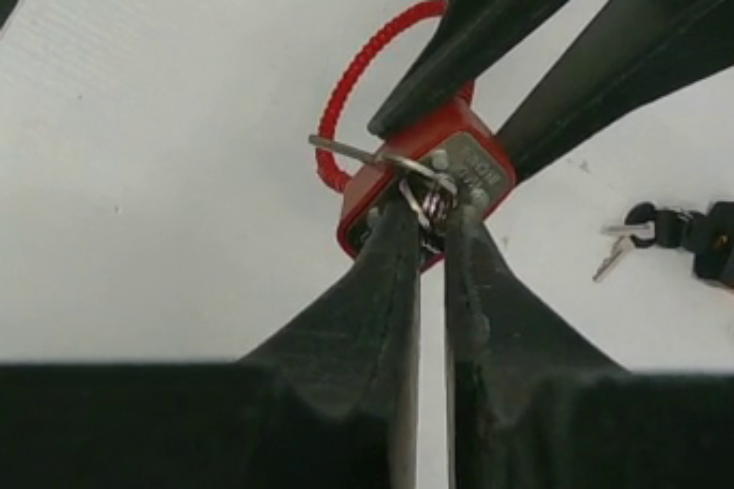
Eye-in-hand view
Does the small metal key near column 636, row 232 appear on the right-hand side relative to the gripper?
yes
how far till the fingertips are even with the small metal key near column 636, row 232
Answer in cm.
15.7 centimeters
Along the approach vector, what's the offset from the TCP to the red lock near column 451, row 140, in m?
0.015 meters
